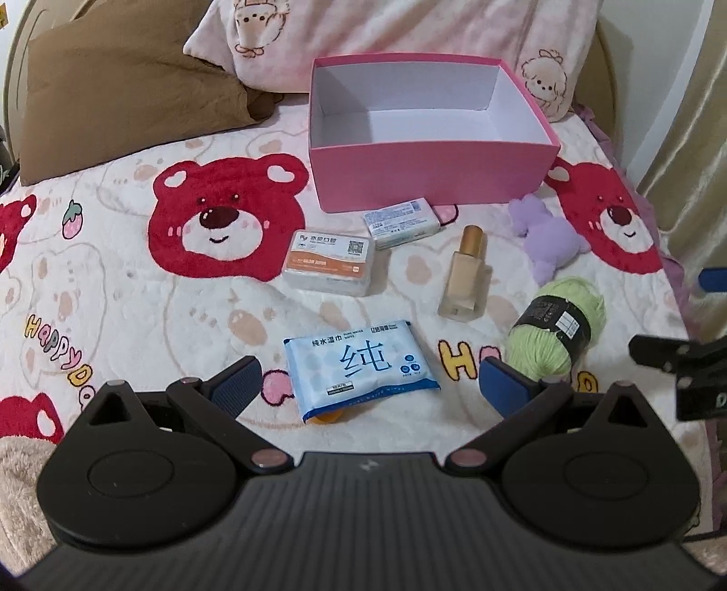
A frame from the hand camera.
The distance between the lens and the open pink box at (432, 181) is 346 mm.
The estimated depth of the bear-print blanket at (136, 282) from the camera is 320 mm.
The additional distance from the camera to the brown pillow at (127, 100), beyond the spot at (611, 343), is 84 mm.
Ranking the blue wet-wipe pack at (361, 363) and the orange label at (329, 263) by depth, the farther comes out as the orange label.
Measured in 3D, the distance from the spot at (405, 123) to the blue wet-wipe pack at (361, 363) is 350 mm.
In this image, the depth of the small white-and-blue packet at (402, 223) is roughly 354 mm.
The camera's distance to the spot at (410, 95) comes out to 437 mm.
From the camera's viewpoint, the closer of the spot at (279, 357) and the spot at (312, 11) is the spot at (279, 357).
